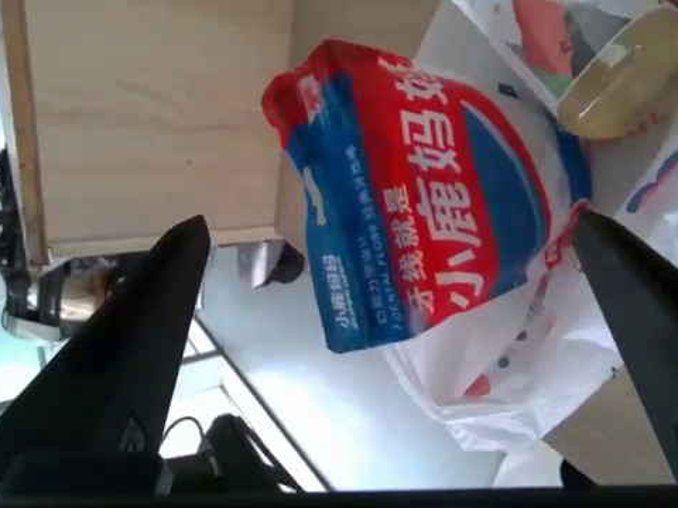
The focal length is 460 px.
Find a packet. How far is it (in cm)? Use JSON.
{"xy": [391, 171], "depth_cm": 20.8}
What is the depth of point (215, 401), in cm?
265.2
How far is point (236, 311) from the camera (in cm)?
250.3
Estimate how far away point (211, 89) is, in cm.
46.9
